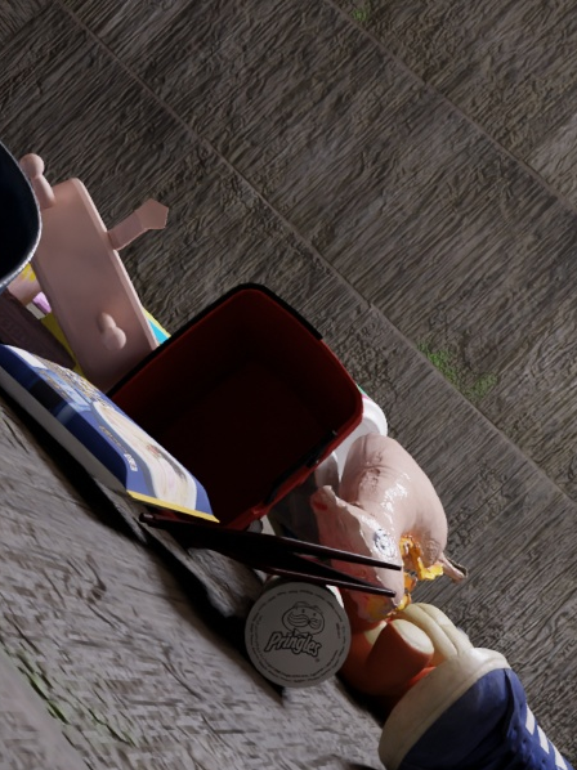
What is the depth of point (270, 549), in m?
0.603
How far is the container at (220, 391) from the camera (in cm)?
71.9
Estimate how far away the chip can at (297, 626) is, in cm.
67.9
